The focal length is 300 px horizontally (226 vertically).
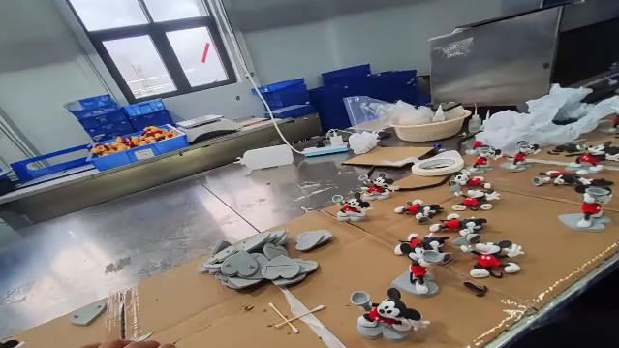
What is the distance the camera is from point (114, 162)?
119.6cm

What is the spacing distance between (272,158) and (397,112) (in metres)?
0.474

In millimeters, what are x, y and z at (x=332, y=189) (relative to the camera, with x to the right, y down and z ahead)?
(59, 59, 796)

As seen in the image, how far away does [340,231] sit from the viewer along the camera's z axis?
551 millimetres

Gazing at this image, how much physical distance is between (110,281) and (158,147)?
85.0 centimetres

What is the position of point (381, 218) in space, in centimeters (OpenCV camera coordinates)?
(13.8, 11.7, 58.4)

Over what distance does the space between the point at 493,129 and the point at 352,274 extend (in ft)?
2.134

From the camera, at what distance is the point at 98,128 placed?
2610 millimetres

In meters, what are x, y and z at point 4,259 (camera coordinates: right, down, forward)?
(-1.208, 0.446, 1.058)

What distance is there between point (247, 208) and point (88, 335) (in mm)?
453

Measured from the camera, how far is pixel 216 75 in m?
3.331

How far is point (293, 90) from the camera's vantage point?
11.557ft

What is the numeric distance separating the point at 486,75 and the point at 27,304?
1.485m

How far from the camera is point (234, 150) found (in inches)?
53.92

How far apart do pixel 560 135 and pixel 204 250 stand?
0.934 m

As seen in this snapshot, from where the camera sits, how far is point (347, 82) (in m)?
3.574

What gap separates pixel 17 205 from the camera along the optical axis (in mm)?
1164

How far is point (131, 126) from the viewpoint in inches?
108.14
